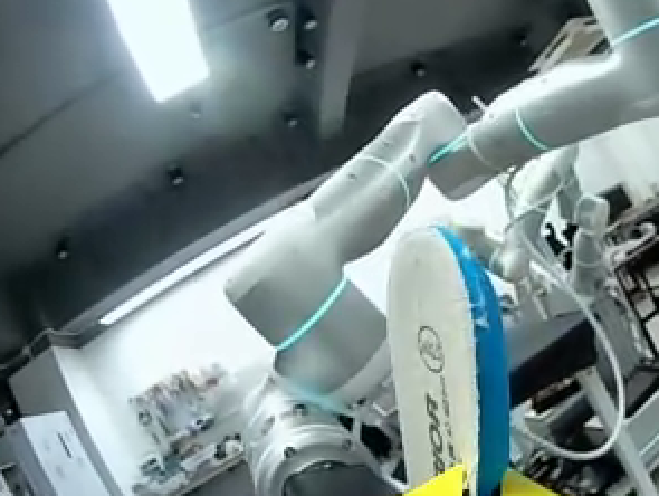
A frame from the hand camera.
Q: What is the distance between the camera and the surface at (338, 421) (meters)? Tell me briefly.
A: Somewhere near 0.36m.
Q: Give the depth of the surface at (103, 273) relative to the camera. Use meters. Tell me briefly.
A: Around 4.52m.
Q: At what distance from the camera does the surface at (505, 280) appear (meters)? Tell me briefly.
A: About 1.34m from the camera.
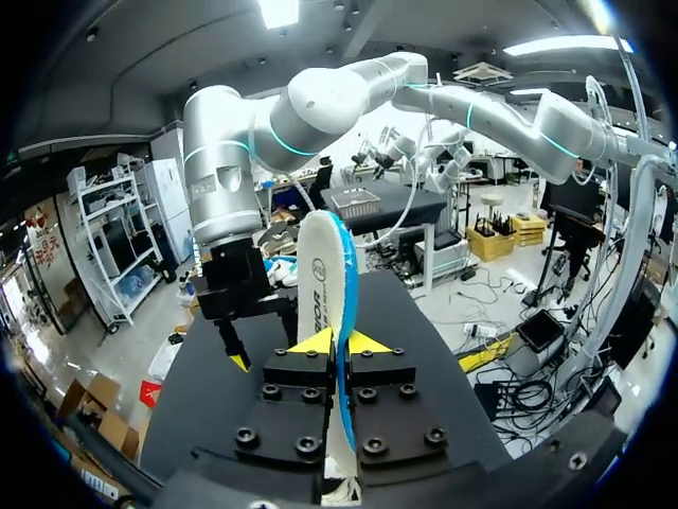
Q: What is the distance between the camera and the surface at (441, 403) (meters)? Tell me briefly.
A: Somewhere near 0.29m.
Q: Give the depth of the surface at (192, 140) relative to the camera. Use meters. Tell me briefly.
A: Around 0.22m.
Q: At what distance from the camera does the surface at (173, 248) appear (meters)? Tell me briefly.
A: About 3.00m from the camera.
